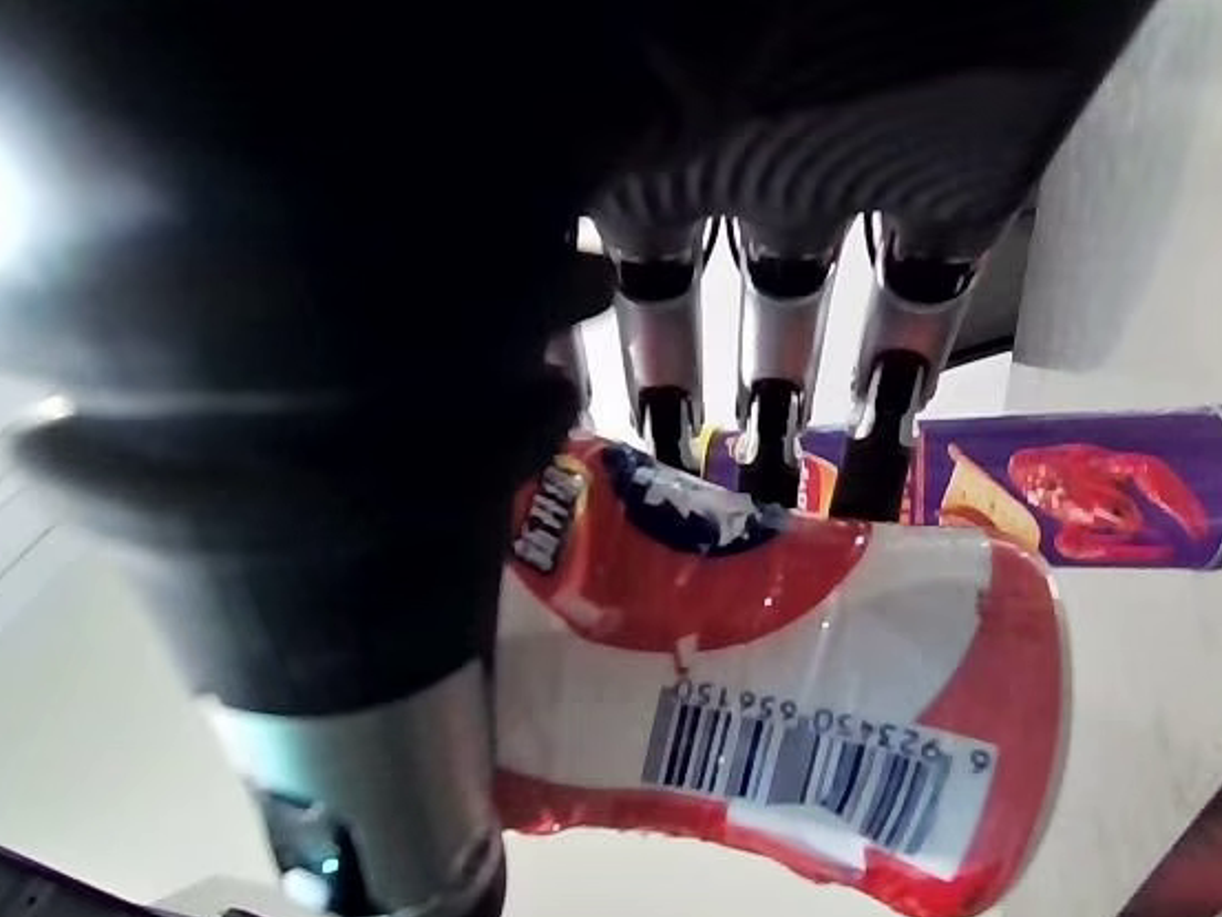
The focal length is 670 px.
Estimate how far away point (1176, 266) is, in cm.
28.1
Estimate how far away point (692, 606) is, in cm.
10.0
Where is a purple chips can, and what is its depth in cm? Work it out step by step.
Location: (1088, 491)
Opposite edges: (1078, 416), (1078, 564)
Size in the image = 564 - 416 = 148 px
True size: about 4.9 cm
Distance = focal length * true size / size in the image = 670 * 4.9 / 148 = 22.2 cm
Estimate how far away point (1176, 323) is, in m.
0.279
